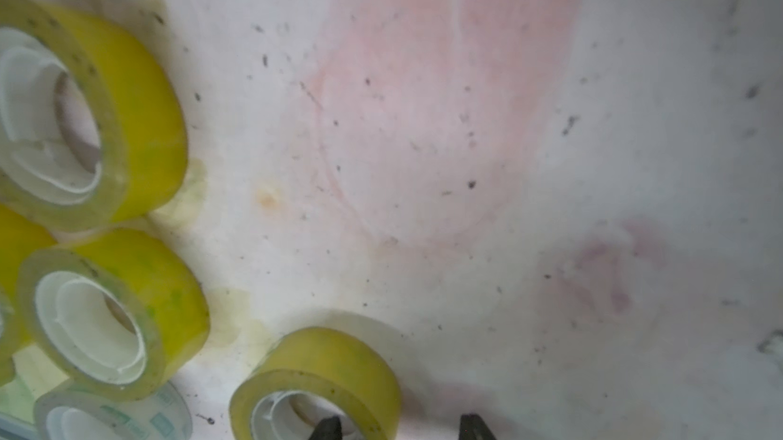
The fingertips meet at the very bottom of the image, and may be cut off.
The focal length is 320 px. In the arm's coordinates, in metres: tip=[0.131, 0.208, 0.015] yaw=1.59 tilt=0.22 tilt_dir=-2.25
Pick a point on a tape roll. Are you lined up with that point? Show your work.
Tape roll: pixel (335, 363)
Where the gripper would land: (398, 435)
Gap right in the image: about -0.017 m
Gap up in the image: about 0.024 m
Image right, in the arm's axes = (cos(yaw), sin(yaw)) = (cos(1.59), sin(1.59)) = (-0.019, 1.000)
Image up, in the arm's axes = (-sin(yaw), cos(yaw)) = (-1.000, -0.019)
Move = gap right * image right + gap up * image up = -0.017 * (-0.019, 1.000) + 0.024 * (-1.000, -0.019) = (-0.024, -0.017) m
Goal = tip + move = (0.131, 0.208) + (-0.024, -0.017) = (0.107, 0.191) m
Length of the move = sqrt((-0.024)^2 + (-0.017)^2) = 0.029 m
Lined up (within 0.02 m)? 0.029 >= 0.02, so no
